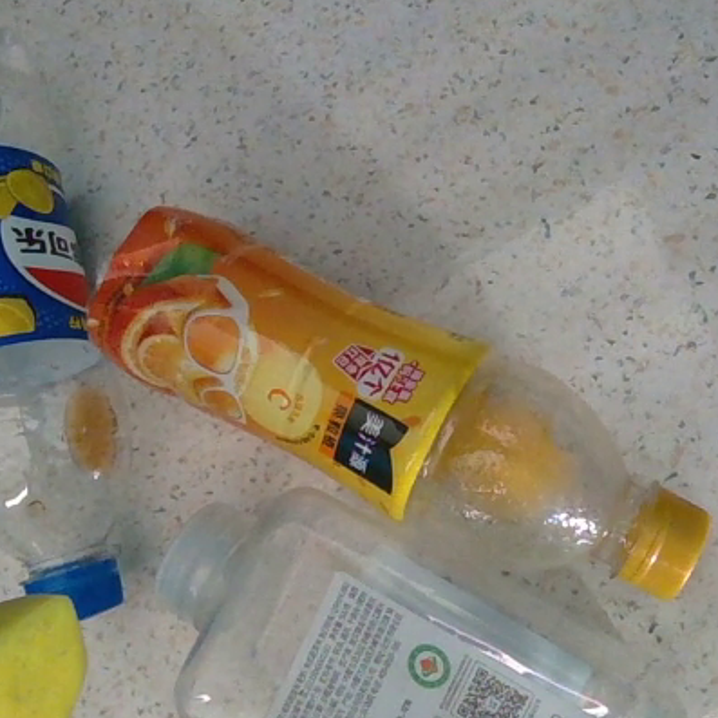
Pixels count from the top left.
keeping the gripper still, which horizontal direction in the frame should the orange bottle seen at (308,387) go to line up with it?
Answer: Right
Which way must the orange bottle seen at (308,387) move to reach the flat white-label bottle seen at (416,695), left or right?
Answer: Right
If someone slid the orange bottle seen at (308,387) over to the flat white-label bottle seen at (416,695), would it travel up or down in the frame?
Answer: Down
